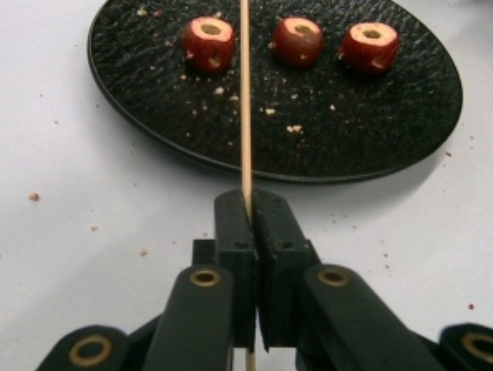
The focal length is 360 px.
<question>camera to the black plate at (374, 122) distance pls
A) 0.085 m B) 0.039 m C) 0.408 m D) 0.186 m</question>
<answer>D</answer>
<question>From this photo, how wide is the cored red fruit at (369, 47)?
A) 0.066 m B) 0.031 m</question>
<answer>B</answer>
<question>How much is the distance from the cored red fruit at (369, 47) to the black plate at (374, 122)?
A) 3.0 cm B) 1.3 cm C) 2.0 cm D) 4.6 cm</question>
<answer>D</answer>
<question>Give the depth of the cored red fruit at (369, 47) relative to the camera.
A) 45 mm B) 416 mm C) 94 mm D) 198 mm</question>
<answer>D</answer>
